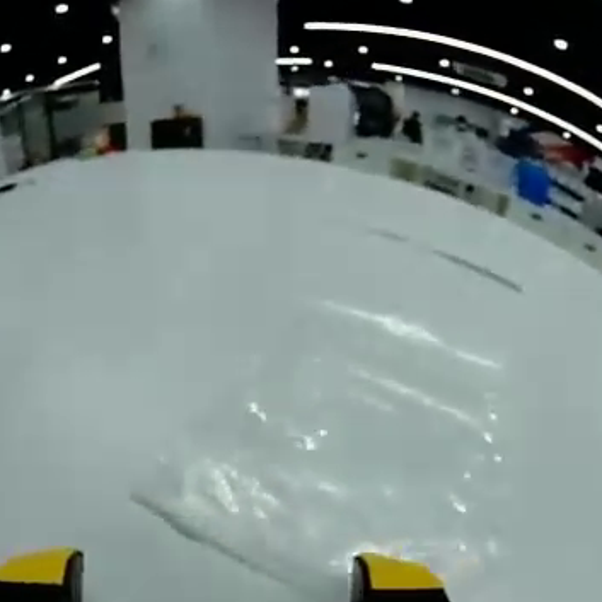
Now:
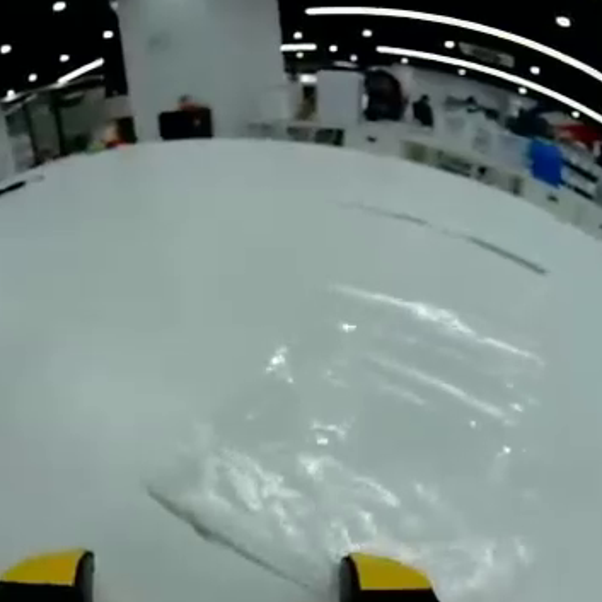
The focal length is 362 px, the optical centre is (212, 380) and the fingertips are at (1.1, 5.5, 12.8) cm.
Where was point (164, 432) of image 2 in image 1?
[149, 438]
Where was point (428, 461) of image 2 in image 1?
[403, 467]
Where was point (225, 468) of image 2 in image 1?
[206, 472]
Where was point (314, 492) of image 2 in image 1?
[292, 495]
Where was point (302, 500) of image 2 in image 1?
[280, 503]
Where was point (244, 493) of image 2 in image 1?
[224, 497]
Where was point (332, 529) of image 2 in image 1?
[311, 531]
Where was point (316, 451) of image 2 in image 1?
[294, 457]
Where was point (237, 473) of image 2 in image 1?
[218, 477]
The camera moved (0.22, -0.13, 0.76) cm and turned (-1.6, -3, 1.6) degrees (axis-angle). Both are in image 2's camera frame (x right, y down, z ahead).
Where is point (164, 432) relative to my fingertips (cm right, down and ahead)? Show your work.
Same point in image 1: (149, 438)
Lens distortion: small
With the camera's turn undone = (149, 438) rotated by (1.6, 3, -1.6) degrees = (170, 429)
Shift in x = 170 - 164 = 6 px, too small to triangulate
Depth by eye ≈ 17.6 cm
Right of the camera = (x - centre x) × depth / focal length = (164 - 212) × 17.6 / 362 = -2.3 cm
Down from the camera = (y - centre y) × depth / focal length = (432 - 380) × 17.6 / 362 = 2.5 cm
From the fingertips = (right, down, depth) - fingertips = (-2.3, 2.5, 17.6) - (1.1, 5.5, 12.8) = (-3.4, -3.0, 4.8) cm
Between the fingers? no
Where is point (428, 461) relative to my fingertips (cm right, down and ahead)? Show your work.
Same point in image 1: (403, 467)
Lens distortion: too large to triangulate
Depth by eye ≈ 14.7 cm
Right of the camera ≈ 10.3 cm
Down from the camera ≈ 3.9 cm
From the fingertips = (right, down, depth) - fingertips = (10.3, 3.9, 14.7) - (1.1, 5.5, 12.8) = (9.2, -1.6, 1.9) cm
Between the fingers? no
